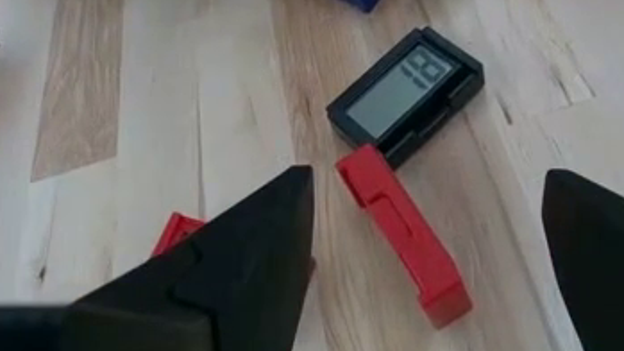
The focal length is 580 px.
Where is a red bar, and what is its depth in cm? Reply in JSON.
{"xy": [403, 231], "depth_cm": 19.4}
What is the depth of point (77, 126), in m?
0.30
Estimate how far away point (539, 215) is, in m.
0.22
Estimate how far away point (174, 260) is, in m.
0.07
